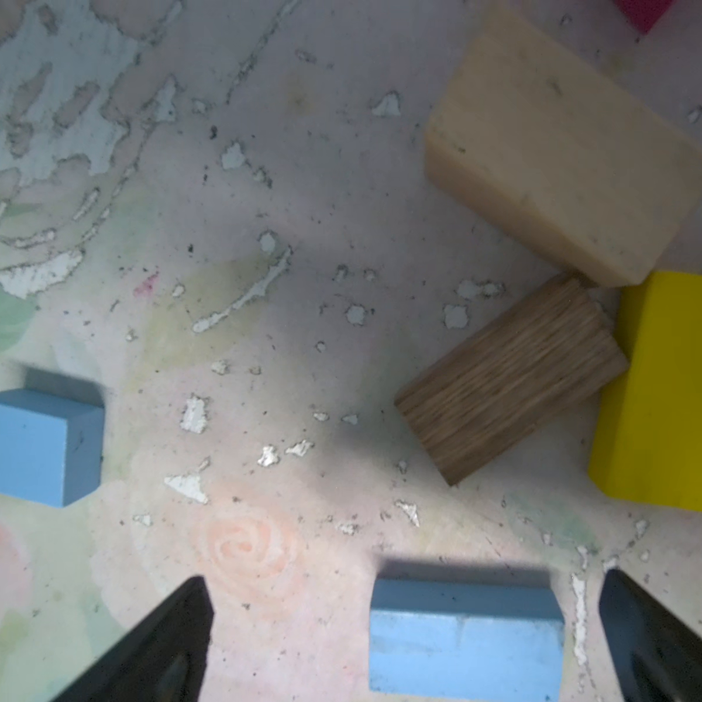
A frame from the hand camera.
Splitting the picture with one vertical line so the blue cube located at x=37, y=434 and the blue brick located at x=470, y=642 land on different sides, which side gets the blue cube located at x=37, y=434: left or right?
left

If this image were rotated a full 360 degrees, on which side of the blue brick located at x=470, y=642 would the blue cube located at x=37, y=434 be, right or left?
left

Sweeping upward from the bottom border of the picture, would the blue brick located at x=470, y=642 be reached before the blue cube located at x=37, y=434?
yes

